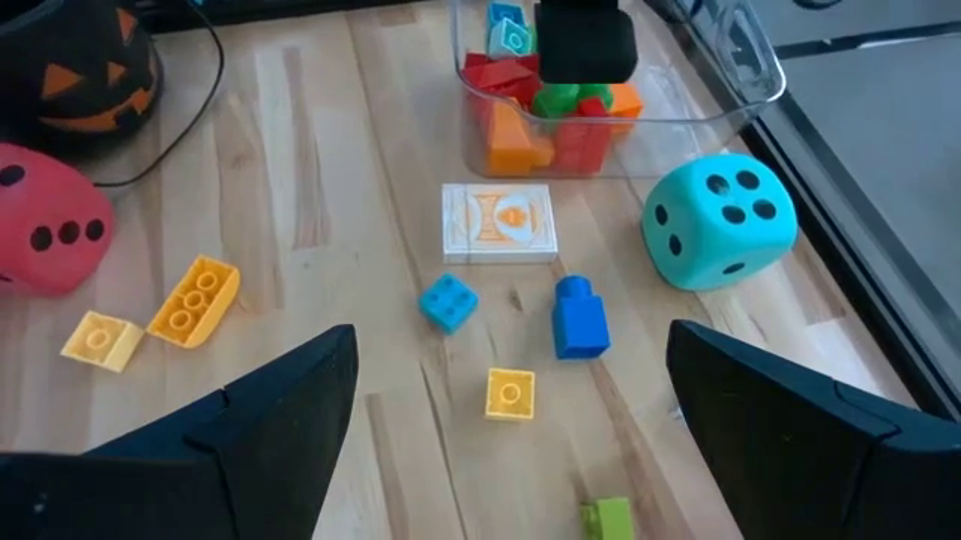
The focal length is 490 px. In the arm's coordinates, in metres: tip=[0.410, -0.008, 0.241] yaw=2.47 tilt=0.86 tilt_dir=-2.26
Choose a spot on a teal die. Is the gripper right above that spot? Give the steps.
Teal die: at (718, 222)
Going straight down, the gripper lands at: (486, 471)
Offset right in the picture ≈ 0.159 m
Offset up in the picture ≈ 0.153 m
Picture right, in the arm's axes = (cos(yaw), sin(yaw)) = (cos(2.47), sin(2.47)) = (-0.783, 0.622)
Picture up, in the arm's axes = (-sin(yaw), cos(yaw)) = (-0.622, -0.783)
Move = offset right × picture right + offset up × picture up = 0.159 × (-0.783, 0.622) + 0.153 × (-0.622, -0.783) = (-0.220, -0.021) m
Goal = tip + move = (0.410, -0.008) + (-0.220, -0.021) = (0.190, -0.029) m
Distance to move = √((-0.220)² + (-0.021)²) = 0.221 m
Lined up (within 0.02 m)? 0.221 ≥ 0.02, so no
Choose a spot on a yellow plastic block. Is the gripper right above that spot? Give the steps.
Yellow plastic block: at (191, 312)
Going straight down, the gripper lands at: (486, 471)
Offset right in the picture ≈ -0.211 m
Offset up in the picture ≈ 0.100 m
Picture right, in the arm's axes = (cos(yaw), sin(yaw)) = (cos(2.47), sin(2.47)) = (-0.783, 0.622)
Picture up, in the arm's axes = (-sin(yaw), cos(yaw)) = (-0.622, -0.783)
Move = offset right × picture right + offset up × picture up = -0.211 × (-0.783, 0.622) + 0.100 × (-0.622, -0.783) = (0.103, -0.210) m
Goal = tip + move = (0.410, -0.008) + (0.103, -0.210) = (0.513, -0.218) m
Distance to move = √(0.103² + (-0.210)²) = 0.234 m
Lined up (within 0.02 m)? 0.234 ≥ 0.02, so no
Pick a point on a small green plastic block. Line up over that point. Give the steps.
Small green plastic block: at (556, 98)
Going straight down, the gripper lands at: (486, 471)
Offset right in the picture ≈ 0.056 m
Offset up in the picture ≈ 0.278 m
Picture right, in the arm's axes = (cos(yaw), sin(yaw)) = (cos(2.47), sin(2.47)) = (-0.783, 0.622)
Picture up, in the arm's axes = (-sin(yaw), cos(yaw)) = (-0.622, -0.783)
Move = offset right × picture right + offset up × picture up = 0.056 × (-0.783, 0.622) + 0.278 × (-0.622, -0.783) = (-0.217, -0.183) m
Goal = tip + move = (0.410, -0.008) + (-0.217, -0.183) = (0.193, -0.191) m
Distance to move = √((-0.217)² + (-0.183)²) = 0.284 m
Already lined up (within 0.02 m)? 0.284 ≥ 0.02, so no
